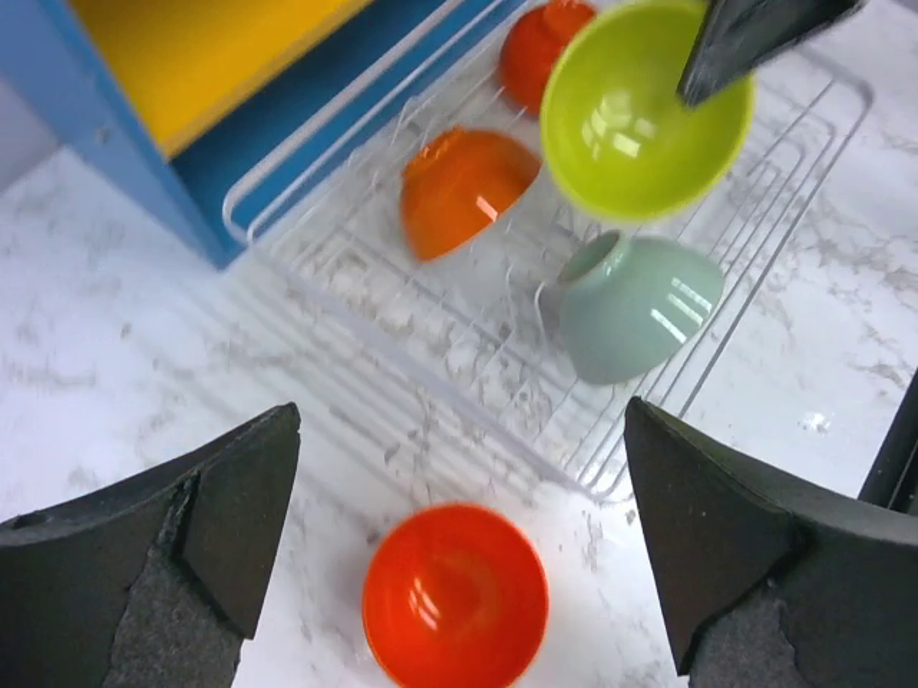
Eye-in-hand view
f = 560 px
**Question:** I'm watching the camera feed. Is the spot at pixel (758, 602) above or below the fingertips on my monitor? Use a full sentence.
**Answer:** In the image, the spot at pixel (758, 602) is below the fingertips.

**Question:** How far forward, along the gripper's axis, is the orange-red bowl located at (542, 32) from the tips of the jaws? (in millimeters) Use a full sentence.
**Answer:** The forward offset of the orange-red bowl located at (542, 32) from the gripper's fingertips along the gripper's axis is 428 millimeters.

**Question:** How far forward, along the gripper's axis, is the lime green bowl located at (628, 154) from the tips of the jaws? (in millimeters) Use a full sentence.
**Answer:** The forward offset of the lime green bowl located at (628, 154) from the gripper's fingertips along the gripper's axis is 205 millimeters.

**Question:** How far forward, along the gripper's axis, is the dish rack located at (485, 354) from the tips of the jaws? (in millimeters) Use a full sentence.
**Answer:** The forward offset of the dish rack located at (485, 354) from the gripper's fingertips along the gripper's axis is 201 millimeters.

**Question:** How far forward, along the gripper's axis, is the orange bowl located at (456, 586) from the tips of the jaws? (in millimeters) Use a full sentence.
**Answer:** The forward offset of the orange bowl located at (456, 586) from the gripper's fingertips along the gripper's axis is 32 millimeters.

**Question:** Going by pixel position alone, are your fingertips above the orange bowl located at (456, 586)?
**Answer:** Yes.

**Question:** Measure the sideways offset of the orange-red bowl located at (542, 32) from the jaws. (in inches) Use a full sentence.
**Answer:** The left/right displacement of the orange-red bowl located at (542, 32) relative to the tool tip is 2.6 inches right.

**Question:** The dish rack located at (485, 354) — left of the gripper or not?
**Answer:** no

